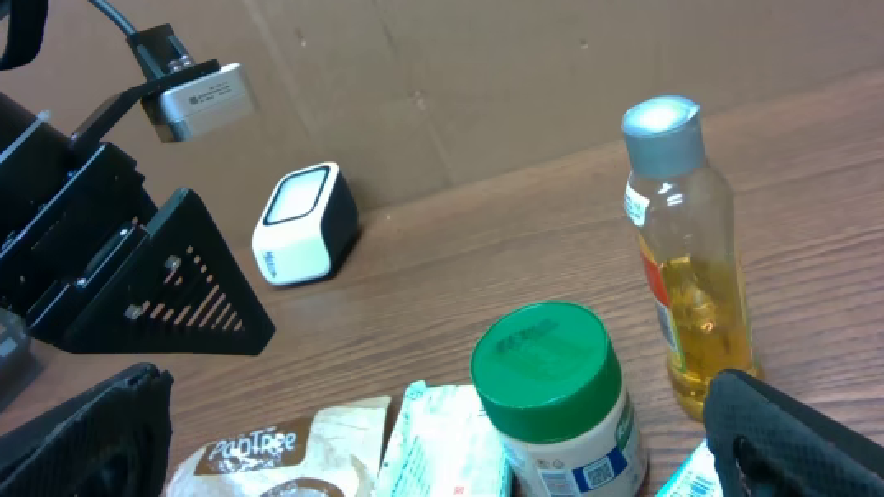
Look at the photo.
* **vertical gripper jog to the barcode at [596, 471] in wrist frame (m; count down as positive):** 0.132
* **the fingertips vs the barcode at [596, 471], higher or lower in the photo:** higher
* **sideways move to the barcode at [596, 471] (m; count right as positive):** 0.063
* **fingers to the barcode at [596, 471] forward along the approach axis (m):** 0.089
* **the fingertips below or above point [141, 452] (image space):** above
